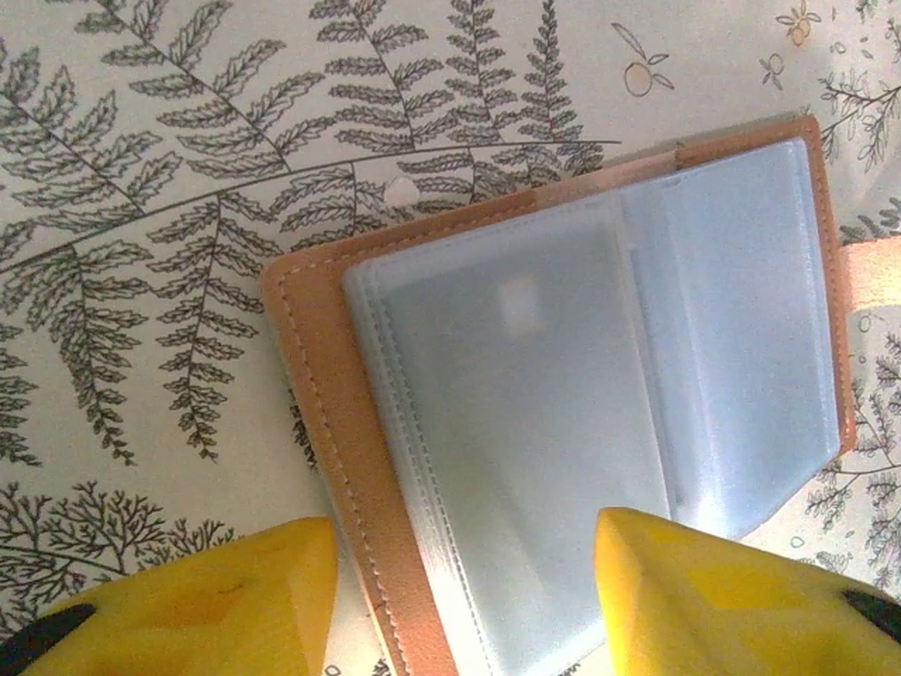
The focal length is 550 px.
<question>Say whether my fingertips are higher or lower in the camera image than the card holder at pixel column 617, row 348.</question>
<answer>In the camera image, the fingertips appear lower than the card holder at pixel column 617, row 348.</answer>
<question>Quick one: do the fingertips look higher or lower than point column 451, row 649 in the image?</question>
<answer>In the image, the fingertips appear higher than point column 451, row 649.</answer>
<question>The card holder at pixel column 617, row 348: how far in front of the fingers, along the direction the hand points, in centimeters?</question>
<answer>3.5 centimeters forward.</answer>
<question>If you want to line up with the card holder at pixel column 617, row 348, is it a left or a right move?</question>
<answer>That's right.</answer>
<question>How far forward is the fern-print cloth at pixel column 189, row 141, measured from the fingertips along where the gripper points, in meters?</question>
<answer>0.026 meters.</answer>
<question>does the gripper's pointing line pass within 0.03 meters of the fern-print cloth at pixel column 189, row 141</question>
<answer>No</answer>
